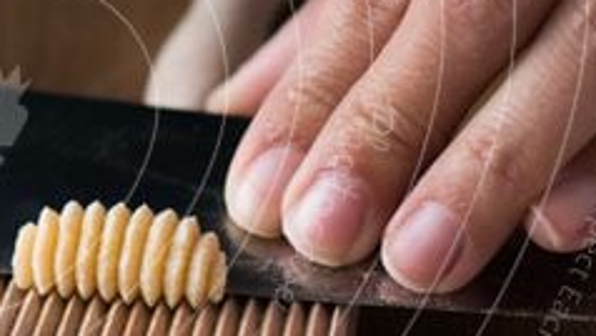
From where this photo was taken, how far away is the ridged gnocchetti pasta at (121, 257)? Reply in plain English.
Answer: It's about 45.5cm away.
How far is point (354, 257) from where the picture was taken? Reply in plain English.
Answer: Looks like 46.2cm.
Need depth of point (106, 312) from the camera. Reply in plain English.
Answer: Its depth is about 45.7cm.
